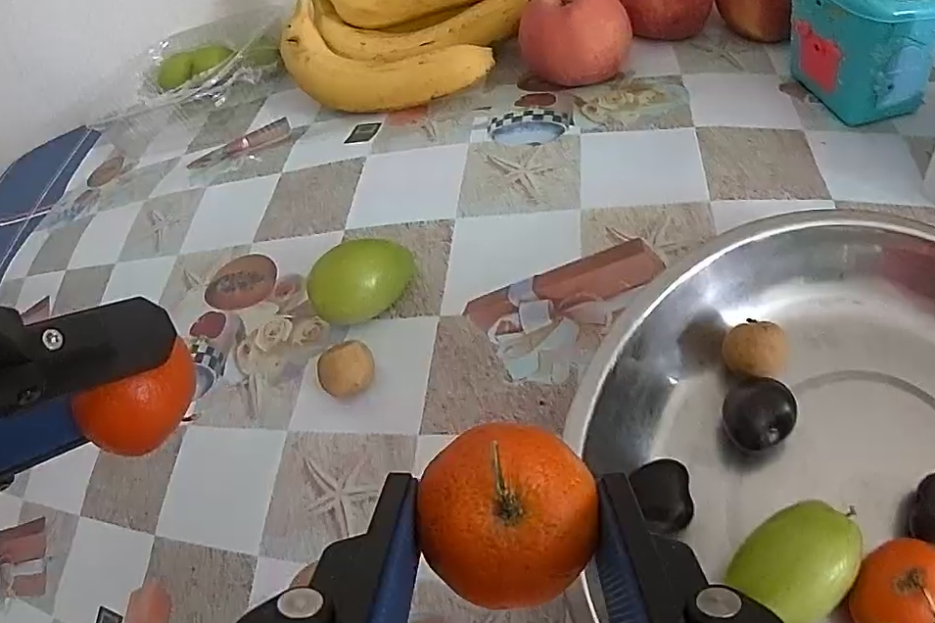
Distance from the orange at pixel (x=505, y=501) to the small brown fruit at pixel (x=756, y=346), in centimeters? Somewhere around 14.9 centimeters.
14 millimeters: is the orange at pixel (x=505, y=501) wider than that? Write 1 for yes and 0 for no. 1
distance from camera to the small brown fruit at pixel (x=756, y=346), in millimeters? Around 215 millimeters.
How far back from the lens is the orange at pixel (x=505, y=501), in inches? 4.1 inches.
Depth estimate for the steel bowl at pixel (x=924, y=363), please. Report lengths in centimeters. Looks like 21.2 centimeters.
